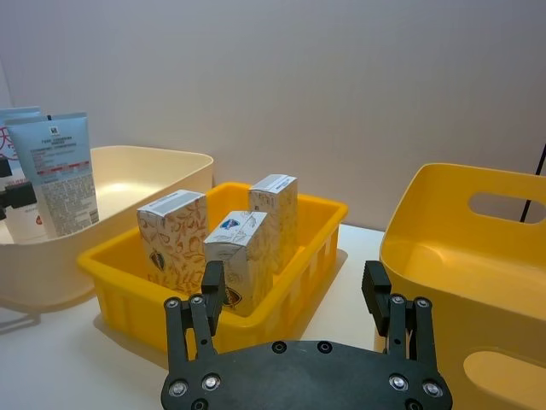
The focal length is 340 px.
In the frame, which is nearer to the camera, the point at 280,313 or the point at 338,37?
the point at 280,313

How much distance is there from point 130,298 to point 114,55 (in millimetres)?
492

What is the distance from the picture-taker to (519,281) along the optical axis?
0.390 meters

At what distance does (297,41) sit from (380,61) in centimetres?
11.6

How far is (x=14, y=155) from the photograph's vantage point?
0.380m

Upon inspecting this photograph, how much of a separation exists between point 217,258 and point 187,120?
1.261 feet

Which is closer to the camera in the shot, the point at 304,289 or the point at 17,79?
the point at 304,289

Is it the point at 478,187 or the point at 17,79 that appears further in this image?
the point at 17,79

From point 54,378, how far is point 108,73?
20.60 inches

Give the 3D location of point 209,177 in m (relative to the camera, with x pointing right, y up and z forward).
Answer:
(-0.105, 0.045, 0.542)

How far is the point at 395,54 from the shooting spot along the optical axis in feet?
1.375

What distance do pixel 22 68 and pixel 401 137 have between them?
757mm

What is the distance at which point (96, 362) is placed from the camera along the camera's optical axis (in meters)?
0.275

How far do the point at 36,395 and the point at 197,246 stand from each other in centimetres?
16.9

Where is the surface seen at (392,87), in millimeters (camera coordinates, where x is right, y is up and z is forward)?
(153, 153, 434)

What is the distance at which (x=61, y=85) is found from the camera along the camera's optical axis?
2.171ft

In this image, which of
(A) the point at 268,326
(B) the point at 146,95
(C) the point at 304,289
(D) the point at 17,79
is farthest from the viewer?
(D) the point at 17,79

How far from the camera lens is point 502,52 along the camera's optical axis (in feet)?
1.240

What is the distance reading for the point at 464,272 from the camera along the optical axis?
408mm

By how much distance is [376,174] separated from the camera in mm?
482

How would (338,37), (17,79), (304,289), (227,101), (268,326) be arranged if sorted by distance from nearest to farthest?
(268,326), (304,289), (338,37), (227,101), (17,79)

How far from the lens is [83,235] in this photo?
317mm

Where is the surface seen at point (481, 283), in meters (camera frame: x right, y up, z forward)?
(0.244, -0.092, 0.391)
